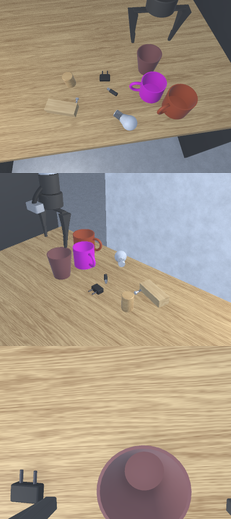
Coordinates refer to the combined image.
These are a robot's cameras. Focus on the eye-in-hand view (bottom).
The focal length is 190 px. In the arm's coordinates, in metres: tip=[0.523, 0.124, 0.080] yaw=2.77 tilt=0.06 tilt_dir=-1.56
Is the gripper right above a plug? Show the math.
Plug: at (27, 490)
Spot straight below the gripper: (143, 464)
Offset right in the image ≈ -0.153 m
Offset up in the image ≈ -0.034 m
Image right, in the arm's axes = (cos(yaw), sin(yaw)) = (cos(2.77), sin(2.77)) = (-0.932, 0.363)
Image up, in the arm's axes = (-sin(yaw), cos(yaw)) = (-0.363, -0.932)
Move = offset right × image right + offset up × image up = -0.153 × (-0.932, 0.363) + (-0.034) × (-0.363, -0.932) = (0.155, -0.024) m
Goal = tip + move = (0.523, 0.124) + (0.155, -0.024) = (0.678, 0.100) m
Distance to move = √(0.155² + (-0.024)²) = 0.157 m
Lined up (within 0.02 m)? 0.157 ≥ 0.02, so no
